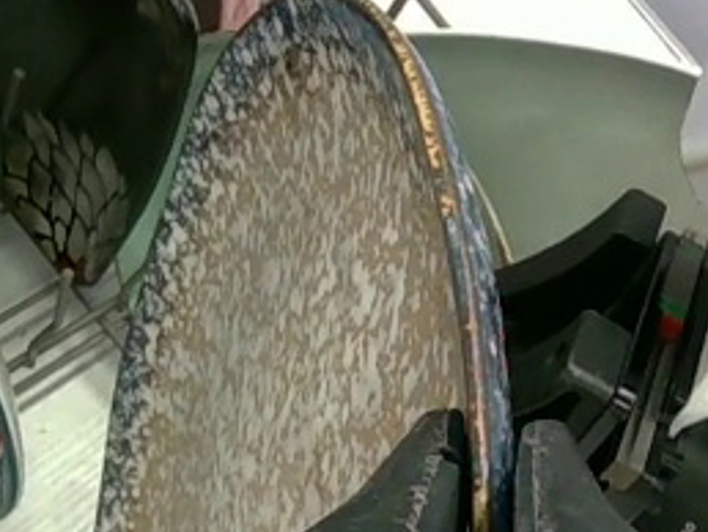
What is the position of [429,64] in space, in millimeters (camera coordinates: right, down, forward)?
(27, -70, 378)

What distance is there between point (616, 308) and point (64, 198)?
0.27 meters

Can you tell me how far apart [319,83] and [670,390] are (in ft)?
0.33

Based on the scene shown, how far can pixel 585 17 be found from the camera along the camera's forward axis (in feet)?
2.31

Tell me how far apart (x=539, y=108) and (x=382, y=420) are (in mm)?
220

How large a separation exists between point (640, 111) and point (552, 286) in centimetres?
9.9

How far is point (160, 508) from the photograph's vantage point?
23.6 centimetres

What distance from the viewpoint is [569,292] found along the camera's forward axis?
0.887 feet

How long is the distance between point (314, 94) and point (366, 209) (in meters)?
0.03

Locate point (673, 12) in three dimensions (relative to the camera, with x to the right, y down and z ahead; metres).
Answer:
(0.228, -0.182, 0.753)

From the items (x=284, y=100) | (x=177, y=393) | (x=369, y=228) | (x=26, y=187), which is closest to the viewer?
(x=369, y=228)

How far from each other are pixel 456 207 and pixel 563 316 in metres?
0.13

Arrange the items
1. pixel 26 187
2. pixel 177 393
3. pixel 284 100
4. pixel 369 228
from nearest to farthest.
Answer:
1. pixel 369 228
2. pixel 284 100
3. pixel 177 393
4. pixel 26 187

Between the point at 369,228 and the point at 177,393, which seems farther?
the point at 177,393

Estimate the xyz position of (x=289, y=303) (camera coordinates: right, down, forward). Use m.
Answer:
(-0.012, 0.007, 0.212)

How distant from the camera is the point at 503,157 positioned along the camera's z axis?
1.316 feet

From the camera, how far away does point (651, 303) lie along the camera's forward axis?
0.25 m

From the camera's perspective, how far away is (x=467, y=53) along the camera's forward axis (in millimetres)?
366

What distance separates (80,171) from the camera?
452 mm

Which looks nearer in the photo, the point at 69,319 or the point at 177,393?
the point at 177,393

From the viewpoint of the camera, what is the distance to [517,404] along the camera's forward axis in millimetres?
240

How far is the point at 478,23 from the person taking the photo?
66.9 cm
